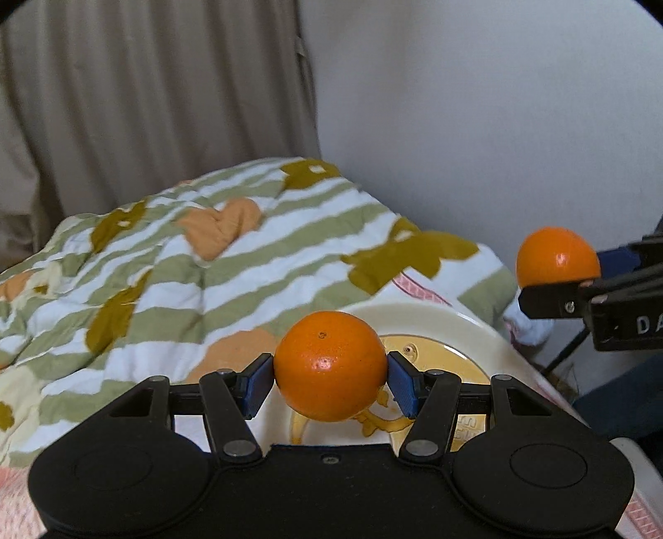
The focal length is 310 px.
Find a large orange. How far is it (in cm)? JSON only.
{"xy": [330, 362], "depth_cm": 12.5}
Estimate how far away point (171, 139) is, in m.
0.967
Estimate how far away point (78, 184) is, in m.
0.832
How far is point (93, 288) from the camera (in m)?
0.608
